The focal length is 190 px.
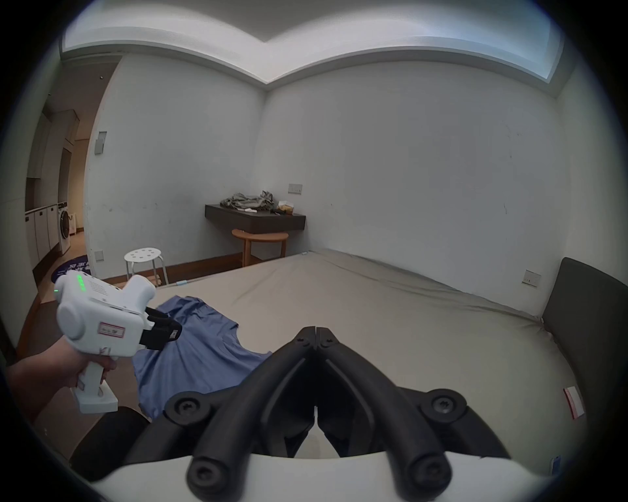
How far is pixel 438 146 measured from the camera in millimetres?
997

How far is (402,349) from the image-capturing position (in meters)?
0.52

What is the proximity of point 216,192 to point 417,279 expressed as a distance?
83.81 inches

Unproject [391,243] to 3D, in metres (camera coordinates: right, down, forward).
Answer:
(0.590, -0.059, 1.328)

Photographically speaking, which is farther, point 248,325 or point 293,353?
point 248,325

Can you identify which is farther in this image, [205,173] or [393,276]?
[205,173]

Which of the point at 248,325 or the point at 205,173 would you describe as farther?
the point at 205,173

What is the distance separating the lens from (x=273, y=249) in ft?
6.59

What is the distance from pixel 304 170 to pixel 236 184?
90.6 cm

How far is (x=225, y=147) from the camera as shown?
176.1 centimetres

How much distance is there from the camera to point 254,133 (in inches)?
78.40

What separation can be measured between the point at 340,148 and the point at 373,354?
1542 mm

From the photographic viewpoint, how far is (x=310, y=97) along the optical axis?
152.5 centimetres

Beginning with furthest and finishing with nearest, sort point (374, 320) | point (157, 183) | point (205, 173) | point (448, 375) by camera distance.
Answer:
point (205, 173) > point (157, 183) > point (374, 320) > point (448, 375)

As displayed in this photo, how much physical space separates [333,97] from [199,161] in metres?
1.51

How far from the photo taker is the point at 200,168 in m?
1.62

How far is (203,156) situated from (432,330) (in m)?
2.34

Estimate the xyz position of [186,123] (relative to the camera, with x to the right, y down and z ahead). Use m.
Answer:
(-1.287, -1.303, 1.305)

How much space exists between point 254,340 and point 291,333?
4.72 inches

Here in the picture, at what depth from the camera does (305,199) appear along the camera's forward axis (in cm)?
174.0

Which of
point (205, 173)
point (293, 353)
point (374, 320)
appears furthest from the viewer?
point (205, 173)

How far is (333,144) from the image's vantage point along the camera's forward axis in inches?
58.26

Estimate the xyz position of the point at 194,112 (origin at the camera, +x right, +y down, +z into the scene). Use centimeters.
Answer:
(-123.7, -144.3, 131.2)
